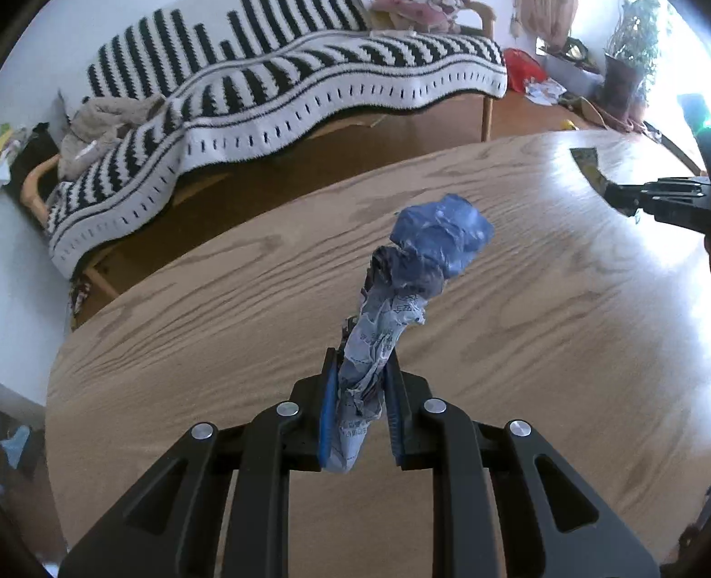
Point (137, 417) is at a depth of 16.9 centimetres.
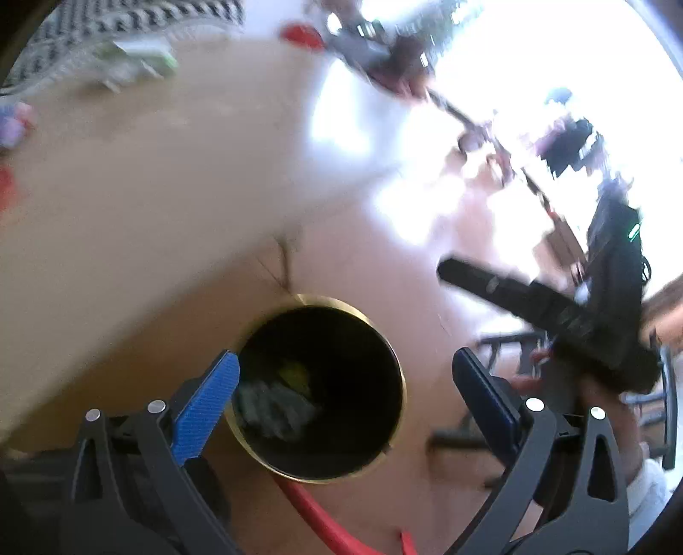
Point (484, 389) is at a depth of 7.6 centimetres.
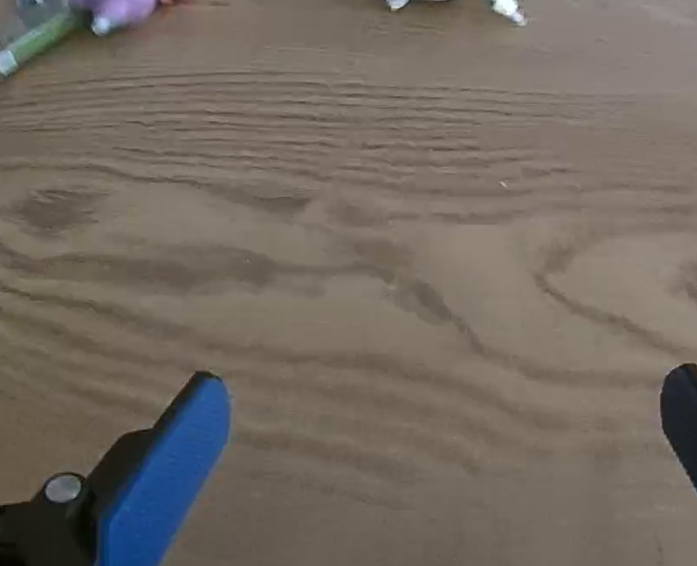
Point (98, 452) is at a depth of 14.0 centimetres.
